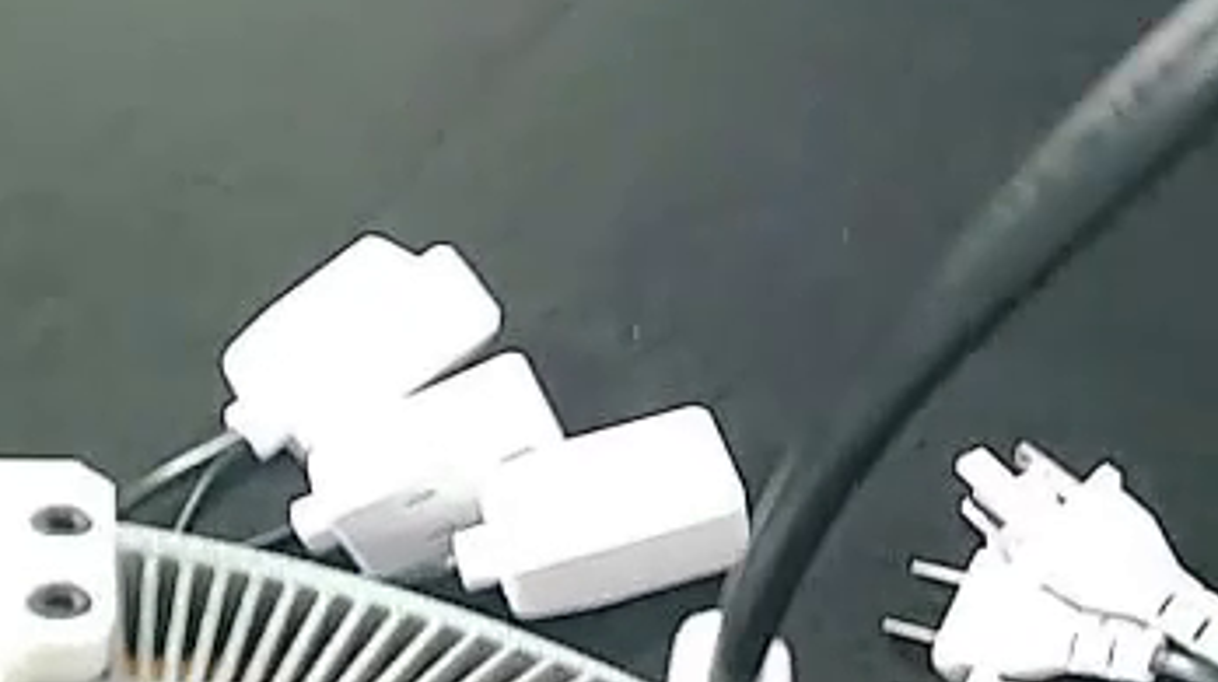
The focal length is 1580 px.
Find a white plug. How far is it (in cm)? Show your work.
Position in the image: (386, 320)
Opposite edges: (224, 412), (467, 267)
Size in pixels = sqrt((467 - 224)^2 + (412 - 267)^2) = 283 px
Physical size: about 6.2 cm
Depth = focal length * physical size / size in pixels = 1580 * 6.2 / 283 = 34.6 cm
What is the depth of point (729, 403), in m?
0.33
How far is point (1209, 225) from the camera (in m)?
0.34
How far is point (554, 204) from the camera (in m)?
0.38
